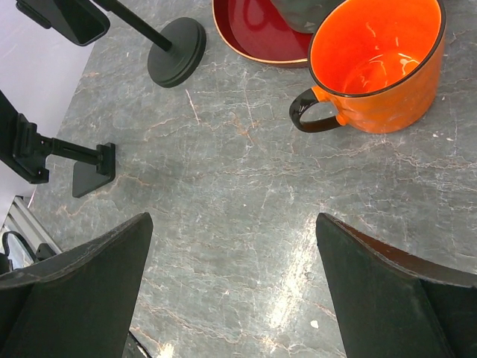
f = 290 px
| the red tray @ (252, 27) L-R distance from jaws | right by 0.9 inches |
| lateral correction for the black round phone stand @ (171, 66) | left |
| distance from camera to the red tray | 14.8 inches |
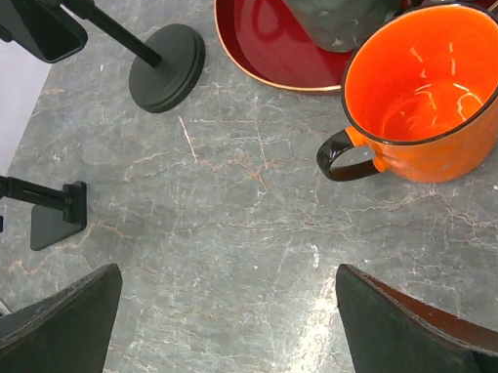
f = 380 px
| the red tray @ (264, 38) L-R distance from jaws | right by 1.4 inches |
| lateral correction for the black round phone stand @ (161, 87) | left |
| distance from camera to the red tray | 15.4 inches |
